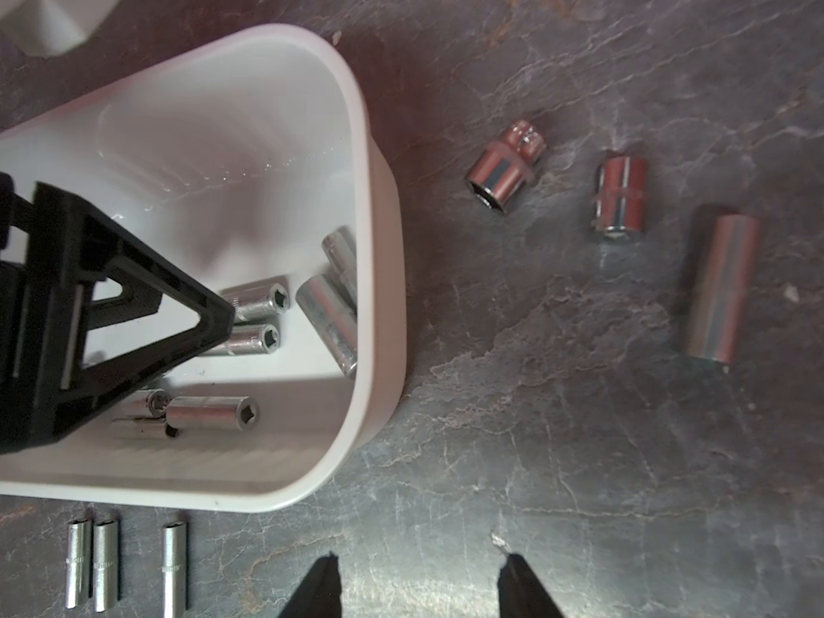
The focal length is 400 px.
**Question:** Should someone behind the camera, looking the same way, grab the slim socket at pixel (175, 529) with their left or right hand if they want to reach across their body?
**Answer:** right

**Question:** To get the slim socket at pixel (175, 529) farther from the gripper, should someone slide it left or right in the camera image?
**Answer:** left

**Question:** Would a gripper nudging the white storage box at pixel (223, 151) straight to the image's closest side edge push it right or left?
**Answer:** left

